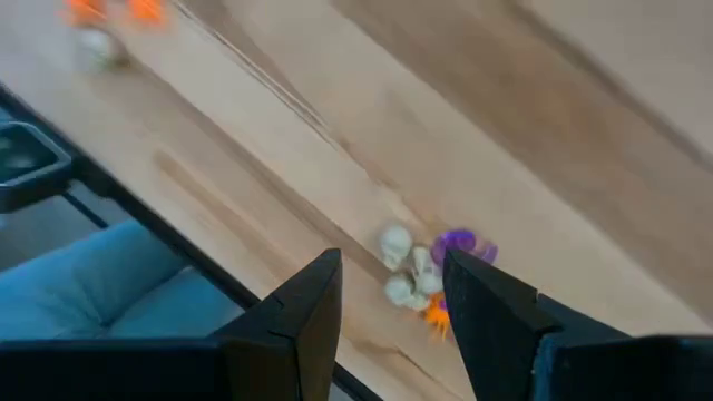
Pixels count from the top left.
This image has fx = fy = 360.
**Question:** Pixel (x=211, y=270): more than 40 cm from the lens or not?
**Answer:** No

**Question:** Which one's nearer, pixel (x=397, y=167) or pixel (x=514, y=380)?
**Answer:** Pixel (x=514, y=380) is in front.

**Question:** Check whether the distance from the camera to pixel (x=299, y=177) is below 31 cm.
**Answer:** Yes

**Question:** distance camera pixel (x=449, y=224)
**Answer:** I'd say 17.5 cm.

